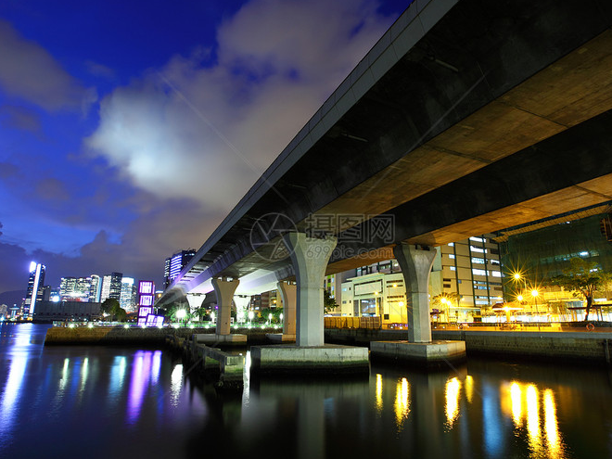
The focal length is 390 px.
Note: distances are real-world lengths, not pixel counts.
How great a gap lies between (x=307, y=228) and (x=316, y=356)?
9398 mm

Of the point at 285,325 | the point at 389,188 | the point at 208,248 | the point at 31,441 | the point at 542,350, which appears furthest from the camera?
the point at 285,325

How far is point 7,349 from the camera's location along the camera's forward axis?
2578 inches

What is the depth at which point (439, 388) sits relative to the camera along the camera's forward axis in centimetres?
2260

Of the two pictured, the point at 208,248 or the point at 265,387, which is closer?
the point at 265,387

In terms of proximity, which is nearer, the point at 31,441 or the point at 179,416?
the point at 31,441

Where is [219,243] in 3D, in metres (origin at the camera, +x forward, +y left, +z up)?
(41.77, 9.16, -1.51)

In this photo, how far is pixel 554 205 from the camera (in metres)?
21.8

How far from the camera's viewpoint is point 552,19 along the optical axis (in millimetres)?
9963

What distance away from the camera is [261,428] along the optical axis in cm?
1513

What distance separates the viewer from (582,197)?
2020cm

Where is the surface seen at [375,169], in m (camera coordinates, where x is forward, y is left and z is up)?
(18.03, -3.25, 2.80)

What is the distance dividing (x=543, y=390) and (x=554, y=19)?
19543 millimetres

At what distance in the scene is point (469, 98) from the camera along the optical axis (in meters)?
12.5

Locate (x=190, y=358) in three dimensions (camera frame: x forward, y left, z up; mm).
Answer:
(40378, 11855, -13341)

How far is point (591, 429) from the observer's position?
1359cm

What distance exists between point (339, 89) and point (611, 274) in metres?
72.2

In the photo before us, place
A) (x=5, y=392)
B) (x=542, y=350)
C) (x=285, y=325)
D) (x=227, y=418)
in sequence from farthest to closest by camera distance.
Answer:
(x=285, y=325), (x=542, y=350), (x=5, y=392), (x=227, y=418)

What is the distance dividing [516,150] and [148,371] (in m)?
33.5

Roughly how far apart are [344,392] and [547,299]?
227 ft

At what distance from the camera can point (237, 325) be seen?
7966 cm

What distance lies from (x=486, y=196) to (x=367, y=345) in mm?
36741

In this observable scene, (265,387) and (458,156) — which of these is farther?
(265,387)
